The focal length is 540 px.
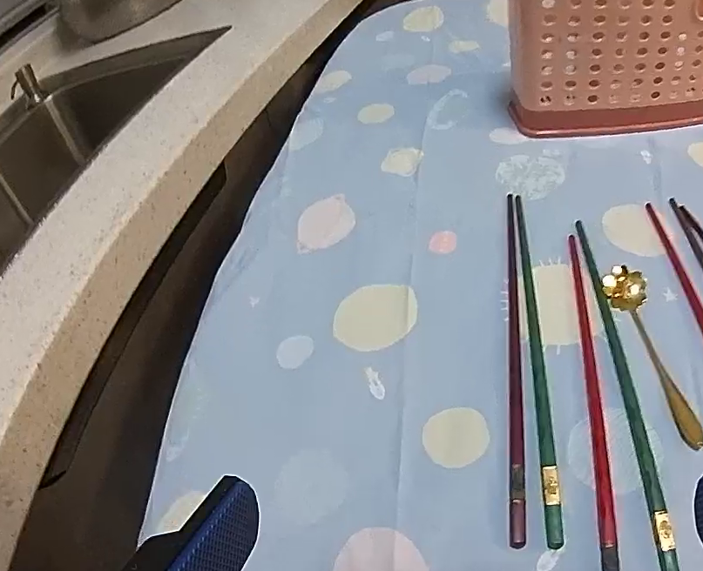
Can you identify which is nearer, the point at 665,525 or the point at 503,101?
the point at 665,525

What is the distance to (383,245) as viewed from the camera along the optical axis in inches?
14.05

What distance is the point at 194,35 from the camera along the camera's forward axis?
0.616 metres

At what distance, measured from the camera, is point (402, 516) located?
236 millimetres

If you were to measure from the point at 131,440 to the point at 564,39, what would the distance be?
0.422m

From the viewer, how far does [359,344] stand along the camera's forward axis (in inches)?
12.16

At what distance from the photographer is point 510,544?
213 millimetres

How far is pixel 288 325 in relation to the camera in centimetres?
33.1

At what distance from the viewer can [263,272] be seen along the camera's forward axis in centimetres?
36.9

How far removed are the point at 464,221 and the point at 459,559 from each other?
0.220 metres

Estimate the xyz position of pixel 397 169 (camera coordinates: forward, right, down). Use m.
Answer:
(0.409, 0.034, -0.090)

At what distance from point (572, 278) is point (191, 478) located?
25.3 cm

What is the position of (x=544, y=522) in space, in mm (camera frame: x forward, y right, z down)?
(215, 84, 109)

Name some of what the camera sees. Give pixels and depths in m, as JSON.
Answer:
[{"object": "small gold spoon", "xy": [654, 354], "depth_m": 0.255}, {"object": "steel sink", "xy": [27, 171], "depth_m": 0.694}, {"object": "pink perforated utensil holder", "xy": [615, 45], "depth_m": 0.337}, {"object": "table cloth", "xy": [367, 241], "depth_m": 0.363}]

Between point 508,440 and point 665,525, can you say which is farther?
point 508,440

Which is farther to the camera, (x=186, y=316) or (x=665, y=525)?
(x=186, y=316)

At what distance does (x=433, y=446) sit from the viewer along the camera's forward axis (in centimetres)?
25.6

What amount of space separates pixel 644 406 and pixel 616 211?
0.151 m
